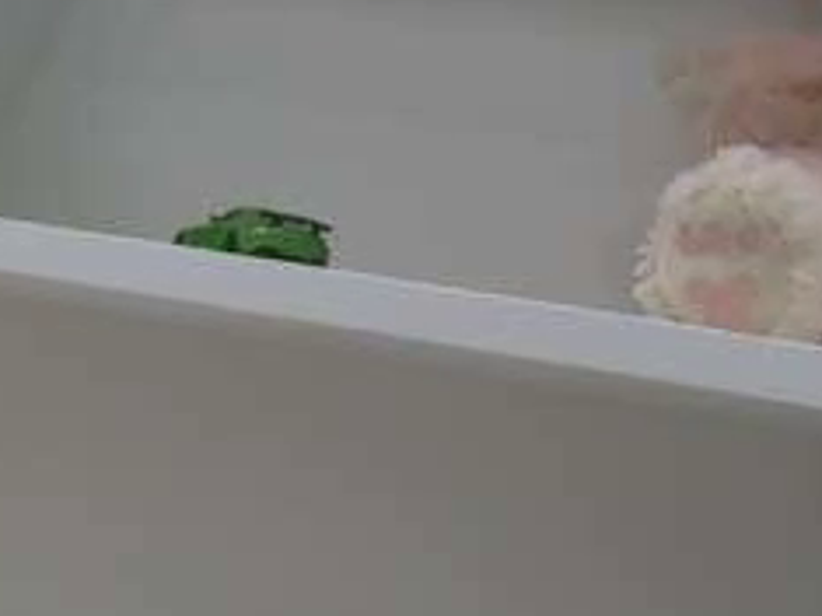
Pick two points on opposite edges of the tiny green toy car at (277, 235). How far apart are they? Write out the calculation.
Physical span ≈ 4.8 cm
Edge pixels: (203, 224), (327, 243)
Span in the image = √((327 - 203)² + (243 - 224)²) = 125 px
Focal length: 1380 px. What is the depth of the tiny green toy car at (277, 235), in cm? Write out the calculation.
Depth = focal length × physical span / span in the image = 1380 × 4.8 / 125 = 53.0 cm
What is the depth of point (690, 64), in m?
0.537
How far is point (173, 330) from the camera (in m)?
0.707
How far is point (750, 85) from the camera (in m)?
0.526
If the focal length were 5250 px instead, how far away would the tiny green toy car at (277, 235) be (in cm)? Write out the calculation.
Depth = focal length × physical span / span in the image = 5250 × 4.8 / 125 = 201.6 cm
